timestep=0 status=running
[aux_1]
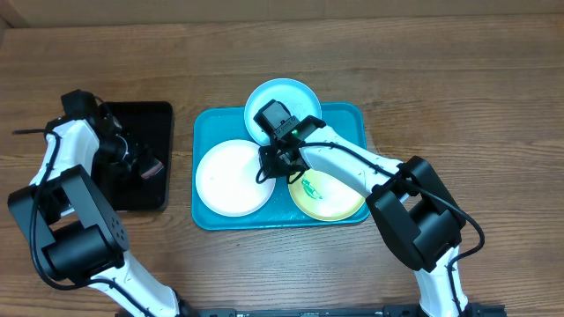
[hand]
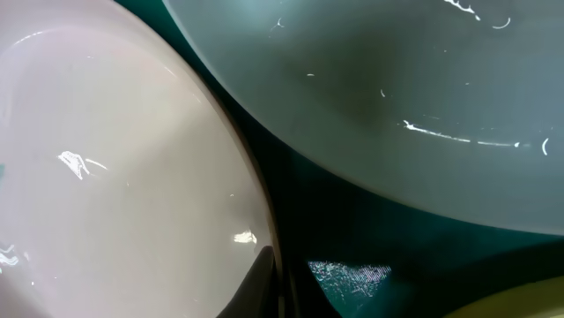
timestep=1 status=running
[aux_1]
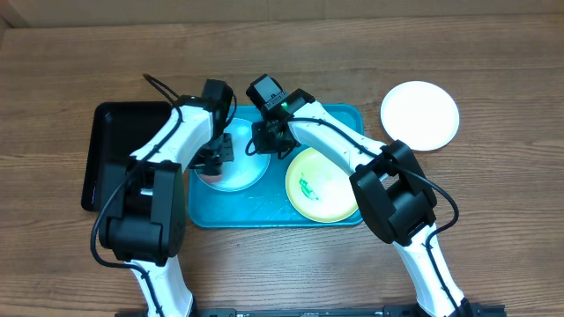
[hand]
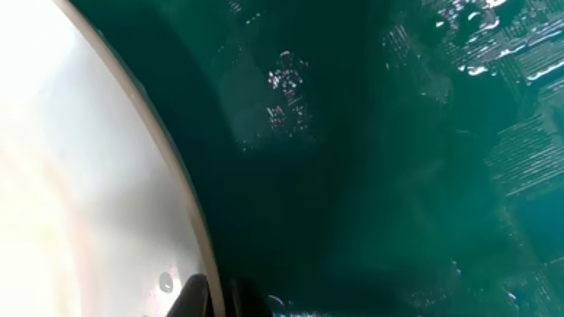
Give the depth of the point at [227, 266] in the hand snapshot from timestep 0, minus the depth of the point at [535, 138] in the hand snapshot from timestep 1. 31 mm
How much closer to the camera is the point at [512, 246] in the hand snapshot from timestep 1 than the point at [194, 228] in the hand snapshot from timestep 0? 24 mm
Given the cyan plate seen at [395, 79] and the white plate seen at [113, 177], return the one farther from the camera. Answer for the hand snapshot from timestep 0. The white plate
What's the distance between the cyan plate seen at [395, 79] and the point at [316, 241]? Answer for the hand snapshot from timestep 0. 61 mm
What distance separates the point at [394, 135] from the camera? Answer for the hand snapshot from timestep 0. 86 mm
